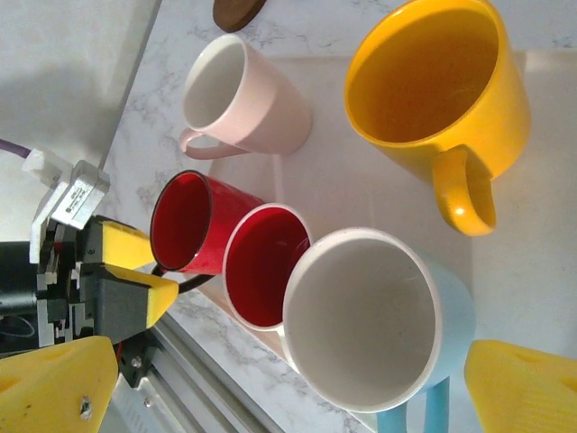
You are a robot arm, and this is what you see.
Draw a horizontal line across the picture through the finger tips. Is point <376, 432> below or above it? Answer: Point <376, 432> appears below the finger tips in the picture.
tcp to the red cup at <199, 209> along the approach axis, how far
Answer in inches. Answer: Around 9 in forward.
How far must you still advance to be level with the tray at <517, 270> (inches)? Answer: Roughly 4 in.
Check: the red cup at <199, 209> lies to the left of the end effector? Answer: Yes.
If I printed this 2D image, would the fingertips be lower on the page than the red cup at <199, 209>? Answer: Yes.
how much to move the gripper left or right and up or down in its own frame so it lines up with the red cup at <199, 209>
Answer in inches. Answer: It's 3 in left and 2 in down in the gripper's frame.
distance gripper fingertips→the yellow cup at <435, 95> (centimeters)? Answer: Distance is 23 cm.
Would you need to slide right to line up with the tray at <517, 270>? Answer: Yes.
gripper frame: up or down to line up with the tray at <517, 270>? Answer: For pointing at the tray at <517, 270>, the required vertical shift in the gripper frame is down.
